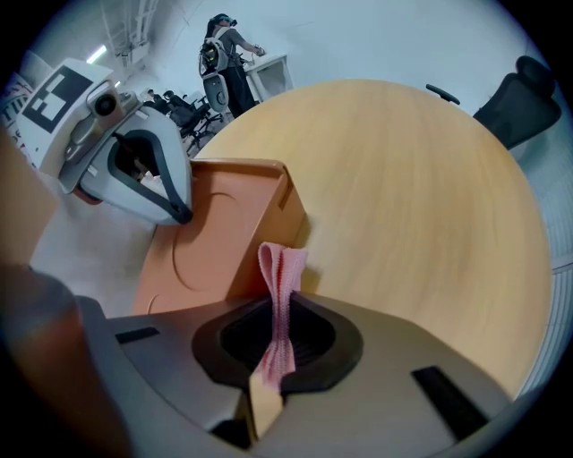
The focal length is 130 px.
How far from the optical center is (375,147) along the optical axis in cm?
17.1

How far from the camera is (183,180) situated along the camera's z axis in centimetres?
8.4

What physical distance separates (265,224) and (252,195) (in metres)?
0.033

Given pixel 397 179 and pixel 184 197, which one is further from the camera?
pixel 397 179

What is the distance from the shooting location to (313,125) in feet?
0.721

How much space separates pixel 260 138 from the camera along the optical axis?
0.244m

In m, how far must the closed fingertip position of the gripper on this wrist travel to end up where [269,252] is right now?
0.031

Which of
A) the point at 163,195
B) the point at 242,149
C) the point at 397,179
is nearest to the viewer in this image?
the point at 163,195

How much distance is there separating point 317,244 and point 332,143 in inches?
6.51

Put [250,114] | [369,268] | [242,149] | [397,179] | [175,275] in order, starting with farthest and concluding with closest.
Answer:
[250,114], [242,149], [397,179], [369,268], [175,275]

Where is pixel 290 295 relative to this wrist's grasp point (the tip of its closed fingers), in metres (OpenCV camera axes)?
(0.011, 0.000, -0.013)

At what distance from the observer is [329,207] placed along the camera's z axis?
159mm

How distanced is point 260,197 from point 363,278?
0.128 metres

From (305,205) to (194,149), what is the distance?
2806mm

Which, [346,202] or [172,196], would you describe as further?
[346,202]

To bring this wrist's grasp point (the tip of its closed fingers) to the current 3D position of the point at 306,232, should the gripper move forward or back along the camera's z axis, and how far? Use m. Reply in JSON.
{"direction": "forward", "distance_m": 0.050}

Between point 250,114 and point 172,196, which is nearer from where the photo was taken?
point 172,196

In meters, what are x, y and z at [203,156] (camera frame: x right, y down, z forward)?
(-0.200, -0.167, 0.283)

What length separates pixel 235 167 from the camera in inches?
4.27

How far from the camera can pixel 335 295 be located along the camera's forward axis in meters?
0.125

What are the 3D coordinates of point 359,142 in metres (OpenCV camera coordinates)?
(0.119, -0.132, 0.181)

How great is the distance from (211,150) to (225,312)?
34.9 cm

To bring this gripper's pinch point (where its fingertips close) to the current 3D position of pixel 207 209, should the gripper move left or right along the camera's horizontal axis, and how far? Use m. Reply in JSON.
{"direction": "left", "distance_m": 0.063}

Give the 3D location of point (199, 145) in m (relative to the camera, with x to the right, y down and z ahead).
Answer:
(-1.536, -1.422, 1.972)

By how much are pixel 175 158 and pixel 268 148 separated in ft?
0.588

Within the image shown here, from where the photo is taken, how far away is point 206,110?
180.2cm

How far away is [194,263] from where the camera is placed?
98 mm
